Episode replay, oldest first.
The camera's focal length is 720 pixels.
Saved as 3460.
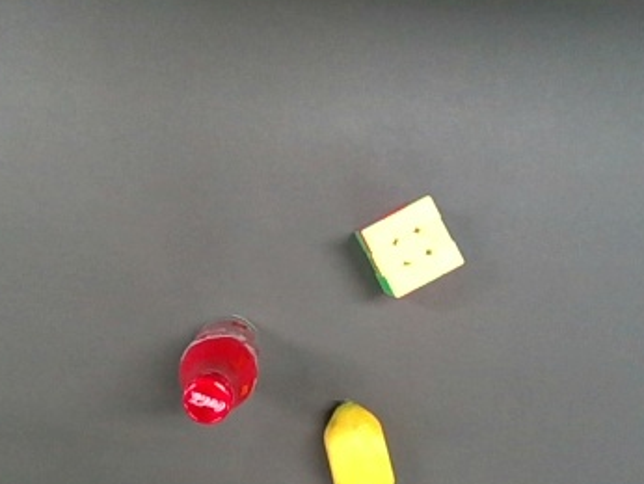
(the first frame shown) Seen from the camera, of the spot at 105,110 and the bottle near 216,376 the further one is the spot at 105,110.
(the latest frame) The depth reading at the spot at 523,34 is 59.6 centimetres.
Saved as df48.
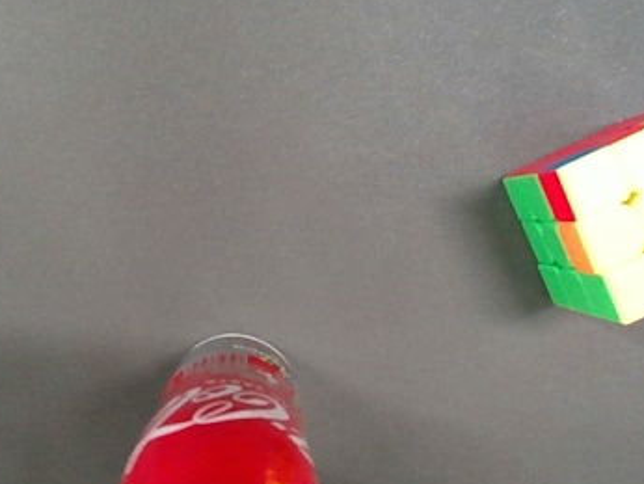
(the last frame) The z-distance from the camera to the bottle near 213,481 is 14.8 centimetres.
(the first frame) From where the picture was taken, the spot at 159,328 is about 57.5 centimetres away.
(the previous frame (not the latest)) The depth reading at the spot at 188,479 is 57.7 centimetres.
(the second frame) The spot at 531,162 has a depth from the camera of 29.7 centimetres.
